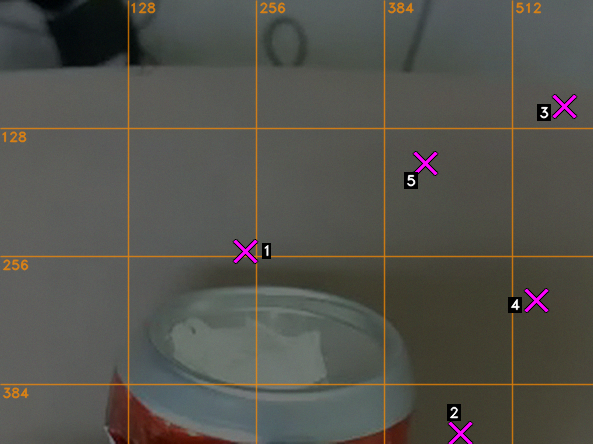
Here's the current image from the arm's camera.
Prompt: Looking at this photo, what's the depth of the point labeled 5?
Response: The camera sees the point labeled 5 at a depth of 13.8 centimeters.

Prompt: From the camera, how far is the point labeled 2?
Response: The point labeled 2 has a depth from the camera of 14.4 centimeters.

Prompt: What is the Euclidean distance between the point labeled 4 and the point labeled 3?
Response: A straight line from the point labeled 4 to the point labeled 3 would be 4.0 centimeters long.

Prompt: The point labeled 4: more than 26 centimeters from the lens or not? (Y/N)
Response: N

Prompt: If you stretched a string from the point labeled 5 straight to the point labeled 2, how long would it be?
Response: Straight-line distance, the point labeled 5 to the point labeled 2: 5.7 centimeters.

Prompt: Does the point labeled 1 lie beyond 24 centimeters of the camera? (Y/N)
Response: N

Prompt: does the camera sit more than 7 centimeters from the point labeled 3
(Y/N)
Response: Y

